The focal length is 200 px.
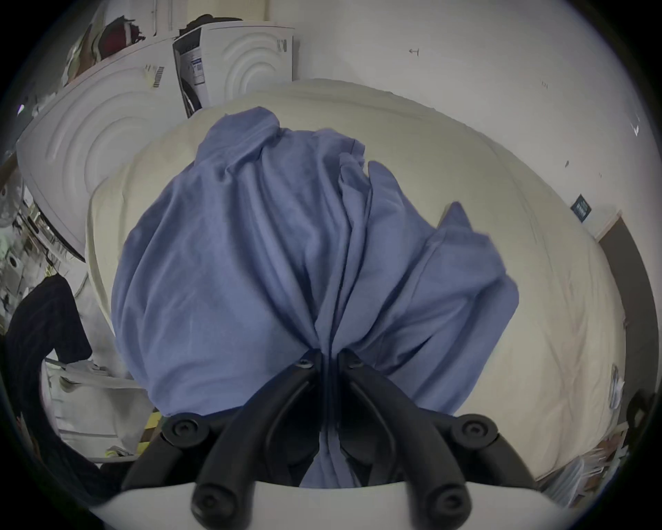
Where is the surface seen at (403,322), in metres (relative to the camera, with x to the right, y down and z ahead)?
(0.052, 0.041, 0.130)

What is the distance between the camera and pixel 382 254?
0.141 meters

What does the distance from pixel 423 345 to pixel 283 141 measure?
0.899 ft

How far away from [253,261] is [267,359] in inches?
2.78

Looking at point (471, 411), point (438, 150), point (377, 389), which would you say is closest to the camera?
point (377, 389)

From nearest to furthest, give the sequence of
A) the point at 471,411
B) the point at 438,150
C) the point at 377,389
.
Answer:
the point at 377,389 < the point at 471,411 < the point at 438,150

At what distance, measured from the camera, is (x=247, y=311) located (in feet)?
0.387

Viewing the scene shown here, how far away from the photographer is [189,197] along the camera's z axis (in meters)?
0.159

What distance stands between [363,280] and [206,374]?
128mm

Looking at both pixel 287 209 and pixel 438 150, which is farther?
pixel 438 150

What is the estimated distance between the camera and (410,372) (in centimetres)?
11.4

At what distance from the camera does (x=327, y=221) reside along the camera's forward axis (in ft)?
0.506

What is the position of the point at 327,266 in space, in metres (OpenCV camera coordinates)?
(-0.003, 0.000, 0.141)

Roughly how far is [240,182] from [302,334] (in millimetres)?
156

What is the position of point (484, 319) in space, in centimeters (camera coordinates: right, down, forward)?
(12.9, 4.5, 12.8)

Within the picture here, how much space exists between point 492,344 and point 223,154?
346mm

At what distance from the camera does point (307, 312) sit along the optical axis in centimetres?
12.4

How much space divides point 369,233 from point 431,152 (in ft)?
0.898

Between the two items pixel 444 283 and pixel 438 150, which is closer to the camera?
pixel 444 283

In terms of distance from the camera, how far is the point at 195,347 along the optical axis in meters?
0.107

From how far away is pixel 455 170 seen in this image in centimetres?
26.5

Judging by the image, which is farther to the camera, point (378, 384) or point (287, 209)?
point (287, 209)

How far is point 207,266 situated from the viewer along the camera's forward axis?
13.4cm
